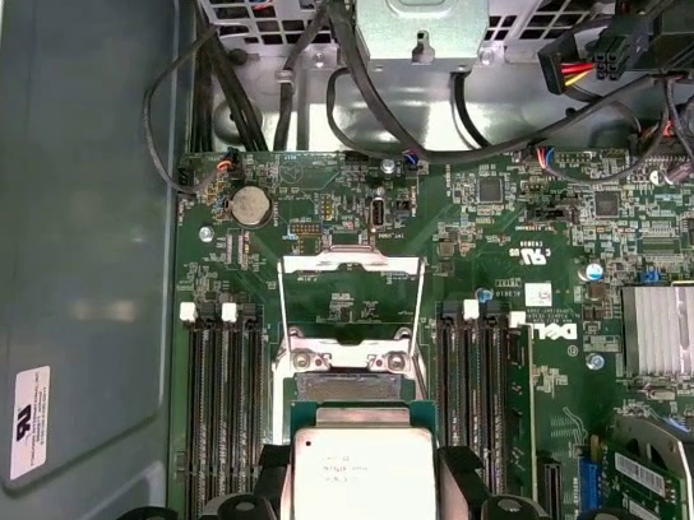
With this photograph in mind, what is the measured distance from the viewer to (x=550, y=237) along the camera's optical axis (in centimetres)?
25.8

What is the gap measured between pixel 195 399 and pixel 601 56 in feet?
0.75

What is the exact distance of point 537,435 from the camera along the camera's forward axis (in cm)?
25.0

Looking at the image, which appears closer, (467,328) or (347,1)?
(347,1)

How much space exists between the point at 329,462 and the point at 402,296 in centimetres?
12.0

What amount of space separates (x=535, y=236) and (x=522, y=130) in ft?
0.20

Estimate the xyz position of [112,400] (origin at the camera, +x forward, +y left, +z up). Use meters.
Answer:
(0.199, 0.094, -0.056)

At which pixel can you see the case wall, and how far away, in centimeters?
(73, 230), 16.7 centimeters

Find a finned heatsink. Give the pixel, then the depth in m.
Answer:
[678, 325], 0.244 m

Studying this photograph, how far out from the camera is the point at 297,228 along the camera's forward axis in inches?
10.25

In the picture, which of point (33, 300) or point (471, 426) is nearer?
point (33, 300)

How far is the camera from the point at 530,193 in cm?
26.0

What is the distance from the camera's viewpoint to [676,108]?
25.2cm

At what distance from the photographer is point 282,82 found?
10.99 inches

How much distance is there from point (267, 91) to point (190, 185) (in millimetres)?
73

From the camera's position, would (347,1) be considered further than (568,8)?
No

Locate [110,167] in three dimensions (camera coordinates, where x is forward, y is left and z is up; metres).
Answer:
(0.193, 0.093, 0.036)

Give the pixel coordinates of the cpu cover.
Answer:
(352, 263)

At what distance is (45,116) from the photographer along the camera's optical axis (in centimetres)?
14.7

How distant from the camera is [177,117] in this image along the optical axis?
26.4 centimetres
